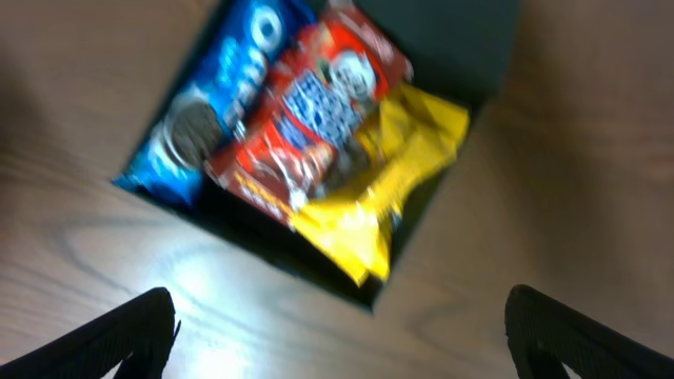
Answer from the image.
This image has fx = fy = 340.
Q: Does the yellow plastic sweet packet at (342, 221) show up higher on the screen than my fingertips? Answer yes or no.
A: Yes
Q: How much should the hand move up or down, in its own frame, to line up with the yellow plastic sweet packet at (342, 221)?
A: 3.6 cm down
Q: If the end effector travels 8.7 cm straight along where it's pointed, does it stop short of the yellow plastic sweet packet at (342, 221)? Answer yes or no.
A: Yes
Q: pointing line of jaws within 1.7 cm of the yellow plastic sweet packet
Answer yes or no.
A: No
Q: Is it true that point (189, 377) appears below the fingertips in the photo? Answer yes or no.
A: Yes
